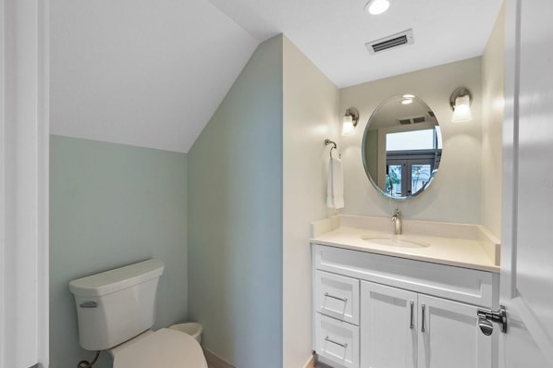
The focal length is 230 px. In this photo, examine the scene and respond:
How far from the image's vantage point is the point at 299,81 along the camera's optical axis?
1476 mm

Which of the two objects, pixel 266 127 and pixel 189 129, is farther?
pixel 189 129

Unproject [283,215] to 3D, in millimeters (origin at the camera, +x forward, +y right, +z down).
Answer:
(1305, 44, 183)

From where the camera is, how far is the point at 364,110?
1.97 metres

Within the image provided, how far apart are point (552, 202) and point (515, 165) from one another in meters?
0.24

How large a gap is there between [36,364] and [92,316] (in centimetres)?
104

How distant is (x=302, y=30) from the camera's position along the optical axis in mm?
1298

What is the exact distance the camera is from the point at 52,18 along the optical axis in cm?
93

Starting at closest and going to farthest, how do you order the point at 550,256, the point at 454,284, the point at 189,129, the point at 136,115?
the point at 550,256 < the point at 454,284 < the point at 136,115 < the point at 189,129

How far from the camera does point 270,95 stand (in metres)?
1.34

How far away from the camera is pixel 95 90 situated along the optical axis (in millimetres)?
1193

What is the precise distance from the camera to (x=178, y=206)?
1814mm

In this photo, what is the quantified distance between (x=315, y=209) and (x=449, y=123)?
1189 mm

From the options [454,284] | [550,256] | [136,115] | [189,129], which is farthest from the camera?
[189,129]

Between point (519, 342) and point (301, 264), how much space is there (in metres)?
1.06

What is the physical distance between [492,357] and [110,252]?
84.4 inches

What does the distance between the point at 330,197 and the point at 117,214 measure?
1.46 meters

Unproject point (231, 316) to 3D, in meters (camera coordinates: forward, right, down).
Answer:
(1.54, -0.30, 0.89)

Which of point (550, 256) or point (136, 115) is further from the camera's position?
point (136, 115)

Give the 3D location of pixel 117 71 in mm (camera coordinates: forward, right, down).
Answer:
(1186, -802, -571)

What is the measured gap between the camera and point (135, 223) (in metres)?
1.57

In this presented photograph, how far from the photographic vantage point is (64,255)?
4.20 feet

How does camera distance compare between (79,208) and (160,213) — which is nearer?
(79,208)
